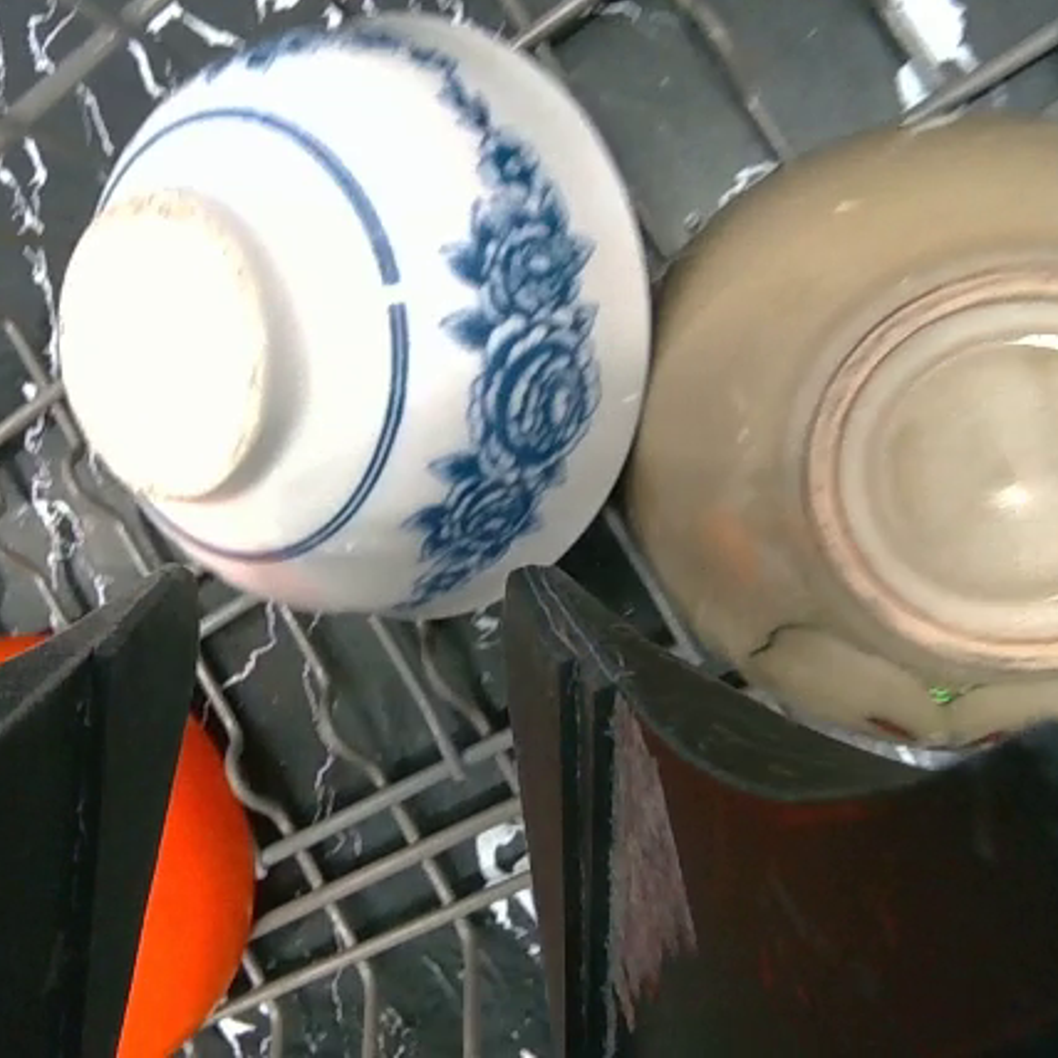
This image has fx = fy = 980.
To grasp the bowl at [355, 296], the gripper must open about 10 centimeters.
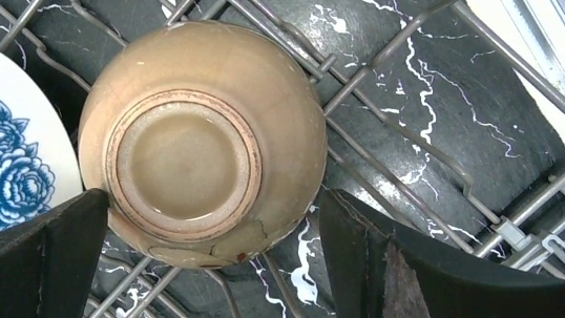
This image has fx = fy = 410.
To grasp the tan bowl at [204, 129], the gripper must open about 9 centimeters.
